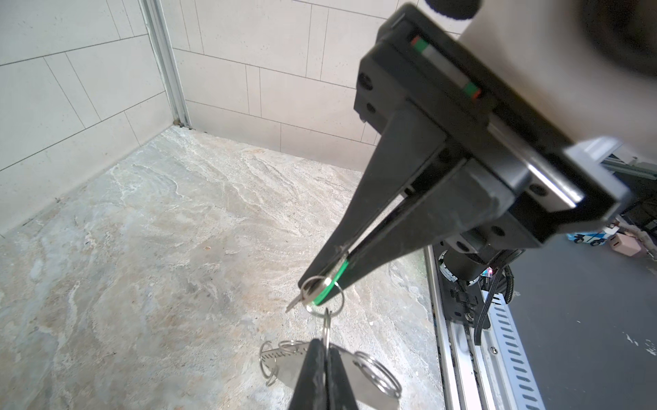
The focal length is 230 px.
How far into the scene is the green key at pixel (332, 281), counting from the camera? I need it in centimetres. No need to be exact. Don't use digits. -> nine centimetres
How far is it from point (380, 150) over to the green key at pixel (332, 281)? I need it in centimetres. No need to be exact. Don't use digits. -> five centimetres
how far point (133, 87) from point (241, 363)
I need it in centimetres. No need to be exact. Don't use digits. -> sixty-four centimetres
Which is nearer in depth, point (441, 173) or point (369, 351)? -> point (441, 173)
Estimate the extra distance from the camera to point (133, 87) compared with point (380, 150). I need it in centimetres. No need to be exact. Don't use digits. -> forty-seven centimetres
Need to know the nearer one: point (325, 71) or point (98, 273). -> point (98, 273)
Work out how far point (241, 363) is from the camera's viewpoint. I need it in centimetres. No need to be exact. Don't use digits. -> thirty-one centimetres
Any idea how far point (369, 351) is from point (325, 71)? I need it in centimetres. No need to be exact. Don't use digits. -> fifty-seven centimetres
